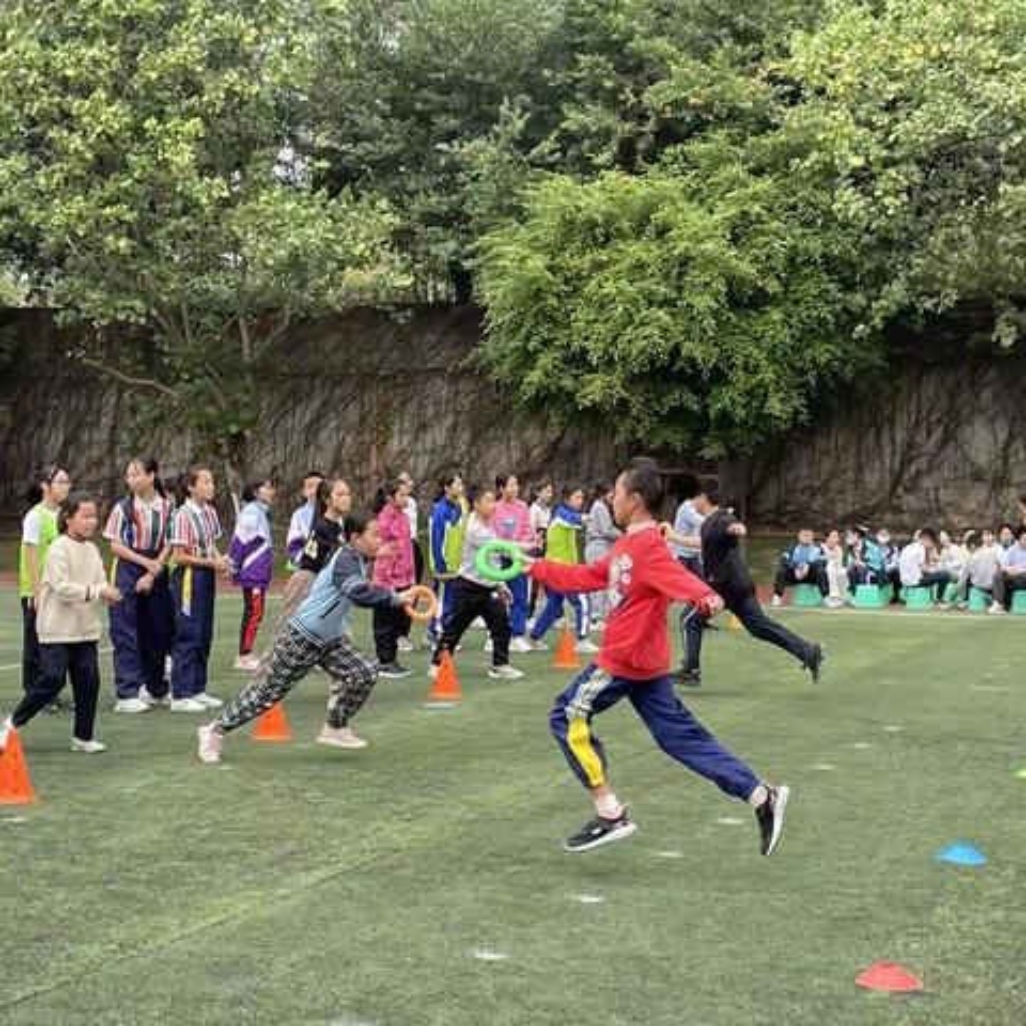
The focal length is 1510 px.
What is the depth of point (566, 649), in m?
12.824
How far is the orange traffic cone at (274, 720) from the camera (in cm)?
889.8
